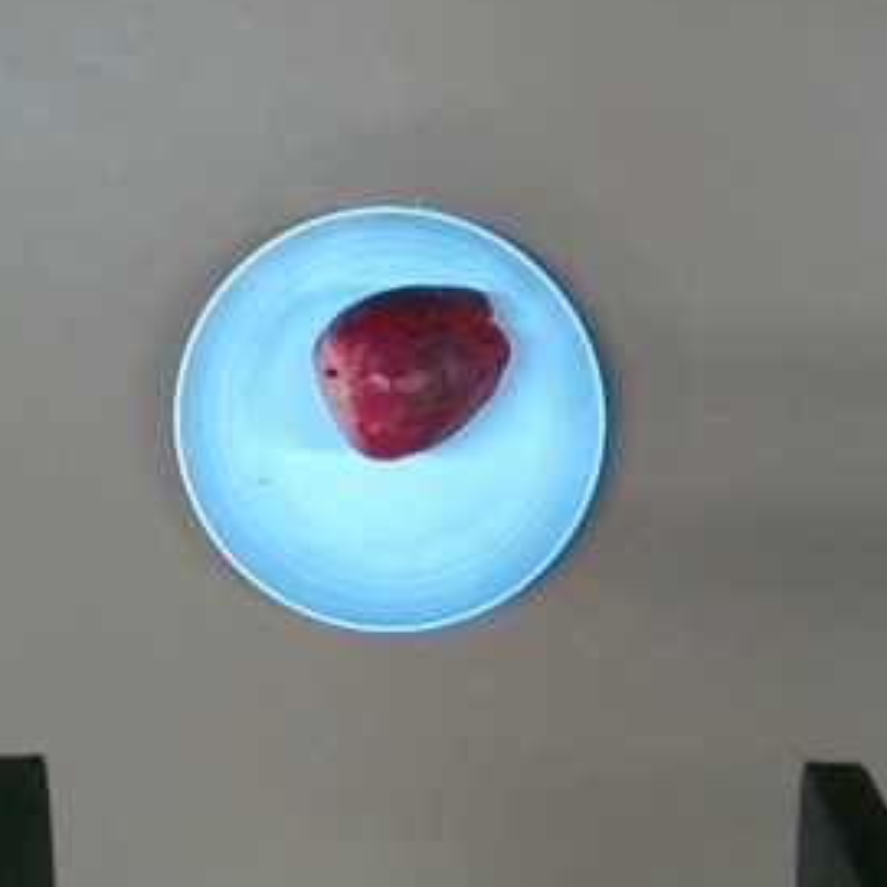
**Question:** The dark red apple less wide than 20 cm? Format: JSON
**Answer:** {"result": true}

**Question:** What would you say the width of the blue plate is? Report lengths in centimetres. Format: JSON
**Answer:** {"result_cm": 19.7}

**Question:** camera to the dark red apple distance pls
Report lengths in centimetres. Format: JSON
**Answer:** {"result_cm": 52.1}

